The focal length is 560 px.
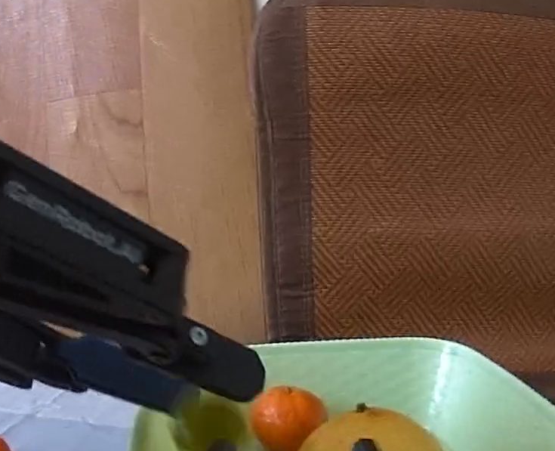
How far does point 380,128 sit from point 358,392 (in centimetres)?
19.0

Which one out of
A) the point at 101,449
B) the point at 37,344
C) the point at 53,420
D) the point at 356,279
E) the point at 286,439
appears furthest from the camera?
the point at 356,279

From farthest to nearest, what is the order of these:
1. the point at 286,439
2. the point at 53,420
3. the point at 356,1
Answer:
the point at 356,1 → the point at 53,420 → the point at 286,439

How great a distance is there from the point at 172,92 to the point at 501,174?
255 millimetres

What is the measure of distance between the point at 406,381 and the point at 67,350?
0.20m

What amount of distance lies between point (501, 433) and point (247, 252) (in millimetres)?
250

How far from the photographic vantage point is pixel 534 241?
39.4cm

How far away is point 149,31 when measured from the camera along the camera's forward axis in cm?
42.3

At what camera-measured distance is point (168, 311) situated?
0.414 ft

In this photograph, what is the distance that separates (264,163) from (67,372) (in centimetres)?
26.2

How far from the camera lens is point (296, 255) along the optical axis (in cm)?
42.1

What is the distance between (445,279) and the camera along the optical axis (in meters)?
0.41

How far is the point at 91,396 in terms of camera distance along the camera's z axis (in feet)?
1.23

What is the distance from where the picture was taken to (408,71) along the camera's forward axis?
0.38 meters

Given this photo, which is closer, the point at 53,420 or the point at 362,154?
the point at 53,420

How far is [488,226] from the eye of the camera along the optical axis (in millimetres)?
397

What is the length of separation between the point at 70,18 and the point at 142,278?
38.9 cm

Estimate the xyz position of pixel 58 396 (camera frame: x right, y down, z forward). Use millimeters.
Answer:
(-160, 119, 373)

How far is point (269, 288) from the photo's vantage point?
43.3 cm

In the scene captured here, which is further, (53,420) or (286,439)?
(53,420)

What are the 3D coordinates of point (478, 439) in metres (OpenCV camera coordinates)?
(0.101, 0.104, 0.254)

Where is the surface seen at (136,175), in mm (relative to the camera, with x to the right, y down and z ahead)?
(-112, -42, 442)

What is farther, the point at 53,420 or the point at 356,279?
the point at 356,279
